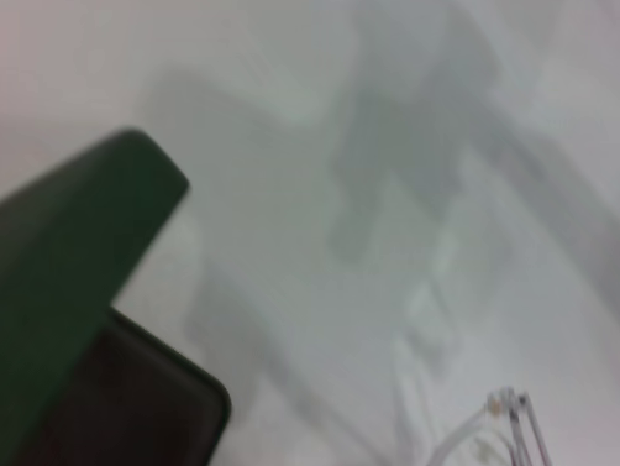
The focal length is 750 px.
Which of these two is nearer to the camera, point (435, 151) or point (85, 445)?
point (85, 445)

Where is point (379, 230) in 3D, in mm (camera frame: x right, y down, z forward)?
(27, -1, 292)

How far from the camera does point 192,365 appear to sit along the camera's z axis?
0.668 ft

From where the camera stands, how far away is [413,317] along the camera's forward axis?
0.916 feet

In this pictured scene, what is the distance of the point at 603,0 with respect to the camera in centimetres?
53.8

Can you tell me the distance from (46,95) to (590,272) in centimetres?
25.8

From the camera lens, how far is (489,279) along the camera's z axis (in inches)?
12.42

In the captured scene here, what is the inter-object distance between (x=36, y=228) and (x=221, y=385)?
0.323 ft

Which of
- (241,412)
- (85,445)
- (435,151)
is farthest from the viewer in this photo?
(435,151)

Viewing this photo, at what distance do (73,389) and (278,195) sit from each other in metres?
0.11

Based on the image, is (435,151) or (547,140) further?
(547,140)

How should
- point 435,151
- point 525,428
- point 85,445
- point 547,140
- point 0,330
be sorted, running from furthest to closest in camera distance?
point 547,140, point 435,151, point 525,428, point 85,445, point 0,330

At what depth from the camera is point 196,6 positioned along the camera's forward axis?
29.2 cm

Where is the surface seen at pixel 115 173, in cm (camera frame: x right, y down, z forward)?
(-3.5, -1.1, 13.7)

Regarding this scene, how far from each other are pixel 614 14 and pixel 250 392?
441 mm

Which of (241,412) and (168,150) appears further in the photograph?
(168,150)

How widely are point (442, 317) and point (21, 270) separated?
19.7cm

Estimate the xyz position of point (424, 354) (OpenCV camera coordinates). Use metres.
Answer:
(0.041, 0.044, 0.274)

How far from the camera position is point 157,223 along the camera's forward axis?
13.8cm

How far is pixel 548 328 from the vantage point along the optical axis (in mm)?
323

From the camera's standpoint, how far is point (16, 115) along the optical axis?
0.22 meters

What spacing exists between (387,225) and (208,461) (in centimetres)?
12.8

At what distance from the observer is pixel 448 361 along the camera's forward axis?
0.915 feet
